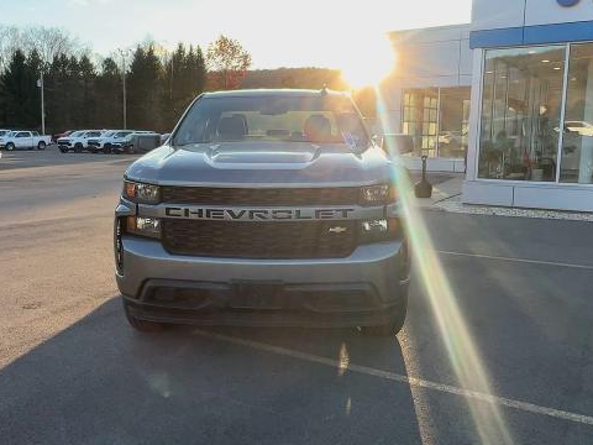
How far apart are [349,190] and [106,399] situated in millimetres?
1941

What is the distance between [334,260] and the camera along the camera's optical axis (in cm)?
379

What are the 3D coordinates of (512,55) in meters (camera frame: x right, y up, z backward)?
(4.53, 3.53, -12.96)

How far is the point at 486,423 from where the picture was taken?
3.36 meters

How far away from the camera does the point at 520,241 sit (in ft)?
29.6

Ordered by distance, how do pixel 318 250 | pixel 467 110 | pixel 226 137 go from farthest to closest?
pixel 467 110 > pixel 226 137 > pixel 318 250

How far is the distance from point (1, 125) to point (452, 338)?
257 feet

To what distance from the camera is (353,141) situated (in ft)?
16.6

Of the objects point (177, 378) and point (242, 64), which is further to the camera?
point (242, 64)

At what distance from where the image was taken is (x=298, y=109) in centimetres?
556

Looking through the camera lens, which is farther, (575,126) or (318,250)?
(575,126)

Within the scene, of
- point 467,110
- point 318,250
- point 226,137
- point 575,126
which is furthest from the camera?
point 467,110

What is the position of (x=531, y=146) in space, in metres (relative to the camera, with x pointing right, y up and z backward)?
(4.93, 1.60, -12.94)

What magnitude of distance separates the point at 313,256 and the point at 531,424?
5.06 ft

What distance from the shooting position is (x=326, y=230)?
12.6ft

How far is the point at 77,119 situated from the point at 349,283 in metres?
78.7

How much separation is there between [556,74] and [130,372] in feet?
37.6

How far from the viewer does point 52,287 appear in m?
5.96

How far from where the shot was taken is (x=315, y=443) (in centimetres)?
309

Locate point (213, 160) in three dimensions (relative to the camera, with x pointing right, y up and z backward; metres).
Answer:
(-0.57, 0.43, -4.14)

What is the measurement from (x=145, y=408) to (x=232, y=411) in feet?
1.65

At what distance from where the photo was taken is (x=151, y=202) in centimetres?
394

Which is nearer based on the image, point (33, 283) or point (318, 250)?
point (318, 250)
